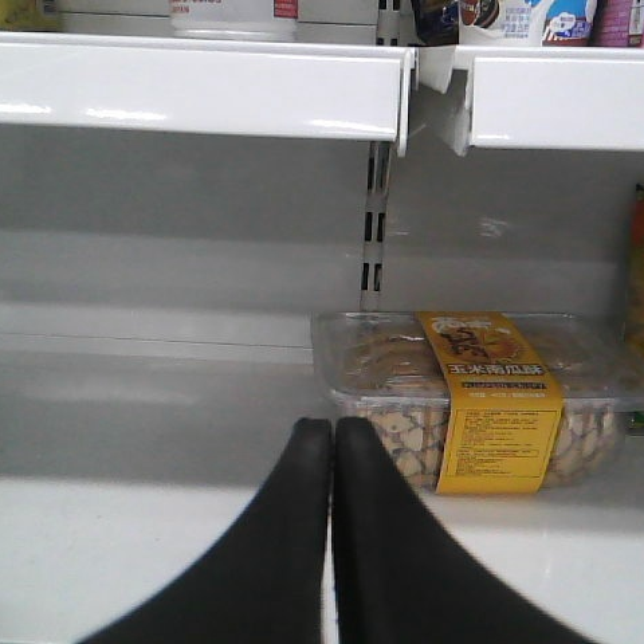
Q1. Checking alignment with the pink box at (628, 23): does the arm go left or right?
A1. Confirmed: right.

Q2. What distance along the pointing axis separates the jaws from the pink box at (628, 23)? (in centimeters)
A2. Close to 23.2 cm.

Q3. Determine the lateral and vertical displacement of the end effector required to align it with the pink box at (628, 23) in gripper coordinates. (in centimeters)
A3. Move the gripper 13.8 cm right and 7.8 cm up.

